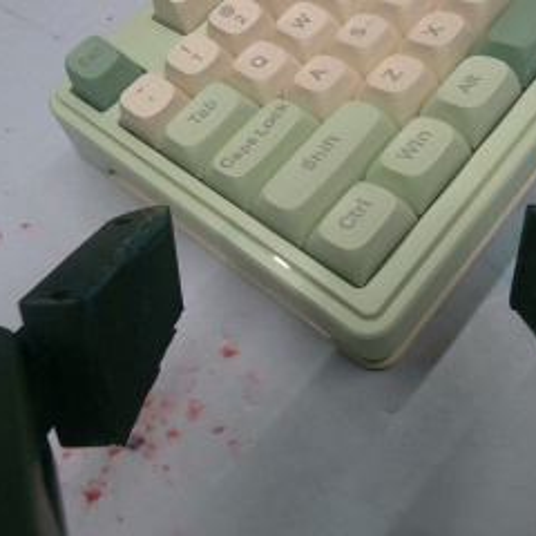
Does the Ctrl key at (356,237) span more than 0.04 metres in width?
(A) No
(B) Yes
A
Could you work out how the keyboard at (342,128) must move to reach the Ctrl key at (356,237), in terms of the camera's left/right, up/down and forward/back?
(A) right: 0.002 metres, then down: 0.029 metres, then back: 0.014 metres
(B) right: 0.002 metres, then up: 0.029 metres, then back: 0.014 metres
A
